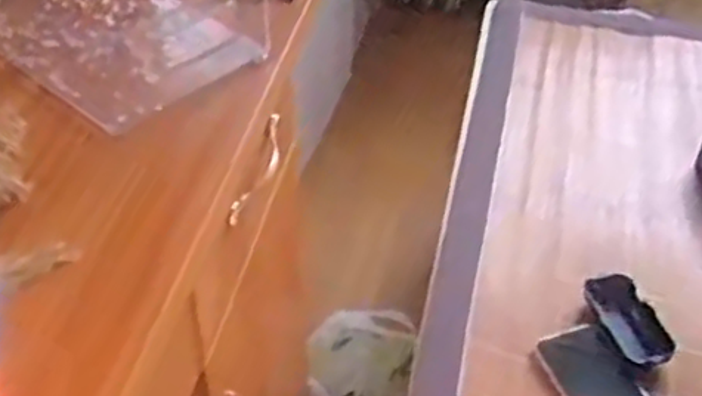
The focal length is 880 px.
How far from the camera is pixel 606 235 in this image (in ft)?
3.24

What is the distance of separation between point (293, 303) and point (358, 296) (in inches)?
30.50

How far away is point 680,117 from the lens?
1122 mm

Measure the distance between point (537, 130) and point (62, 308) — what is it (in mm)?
719

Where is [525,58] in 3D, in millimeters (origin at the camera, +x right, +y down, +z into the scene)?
(231, -186, 1179)

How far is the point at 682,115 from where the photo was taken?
1.12 metres

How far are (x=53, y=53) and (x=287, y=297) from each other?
0.55m

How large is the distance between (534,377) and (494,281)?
14.6cm

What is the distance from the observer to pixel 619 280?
913 millimetres

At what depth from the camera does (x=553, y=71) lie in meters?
1.18

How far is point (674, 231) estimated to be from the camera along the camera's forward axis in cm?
98.6

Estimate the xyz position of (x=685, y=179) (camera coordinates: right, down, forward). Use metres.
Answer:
(0.377, -0.022, 1.018)

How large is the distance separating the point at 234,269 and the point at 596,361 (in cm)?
38.5

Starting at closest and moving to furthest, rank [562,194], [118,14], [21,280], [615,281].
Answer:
[21,280] < [118,14] < [615,281] < [562,194]

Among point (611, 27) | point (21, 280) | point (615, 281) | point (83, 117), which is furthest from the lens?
point (611, 27)

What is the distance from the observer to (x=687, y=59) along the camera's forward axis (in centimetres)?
118.9

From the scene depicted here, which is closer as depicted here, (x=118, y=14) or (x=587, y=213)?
(x=118, y=14)

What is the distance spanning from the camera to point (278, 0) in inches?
28.53

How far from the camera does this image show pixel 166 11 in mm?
694

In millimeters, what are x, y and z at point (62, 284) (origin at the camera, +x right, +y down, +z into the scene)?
(-166, 50, 499)

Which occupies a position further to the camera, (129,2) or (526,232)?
(526,232)

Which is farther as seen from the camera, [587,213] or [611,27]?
[611,27]

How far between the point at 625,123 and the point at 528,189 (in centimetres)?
18.9
